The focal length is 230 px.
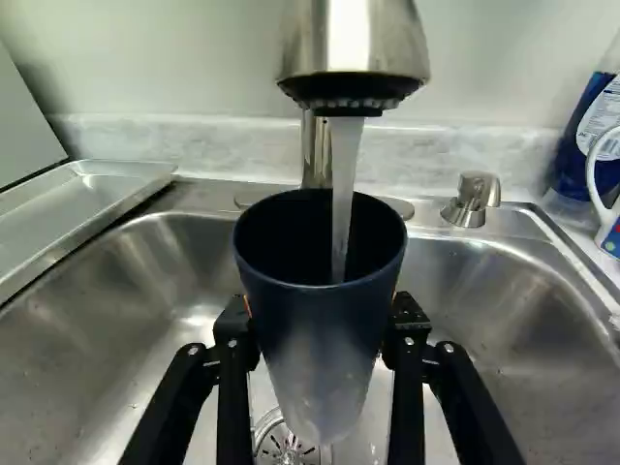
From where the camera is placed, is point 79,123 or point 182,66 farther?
point 79,123

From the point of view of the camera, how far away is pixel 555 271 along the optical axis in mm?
239

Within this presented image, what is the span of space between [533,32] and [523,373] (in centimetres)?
40.7

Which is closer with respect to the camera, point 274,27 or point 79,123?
point 274,27

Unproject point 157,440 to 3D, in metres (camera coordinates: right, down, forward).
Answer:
(-0.058, 0.071, 0.081)

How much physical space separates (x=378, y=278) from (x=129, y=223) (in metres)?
0.36

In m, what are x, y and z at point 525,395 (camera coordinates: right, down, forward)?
(0.237, 0.176, 0.260)

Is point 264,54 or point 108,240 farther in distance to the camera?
point 264,54

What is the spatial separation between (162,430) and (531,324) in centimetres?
34.3

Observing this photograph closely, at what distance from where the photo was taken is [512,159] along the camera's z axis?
0.33 m

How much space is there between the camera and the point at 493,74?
0.30 metres

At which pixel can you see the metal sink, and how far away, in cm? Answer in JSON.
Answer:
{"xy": [542, 292], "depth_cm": 24.5}

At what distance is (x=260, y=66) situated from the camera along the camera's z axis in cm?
33.4

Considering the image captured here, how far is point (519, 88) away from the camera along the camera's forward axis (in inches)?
11.82

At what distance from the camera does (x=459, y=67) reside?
299 millimetres

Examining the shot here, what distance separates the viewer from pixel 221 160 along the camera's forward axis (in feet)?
1.32

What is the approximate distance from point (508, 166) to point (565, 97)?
0.10 metres

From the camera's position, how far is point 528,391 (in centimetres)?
25.7
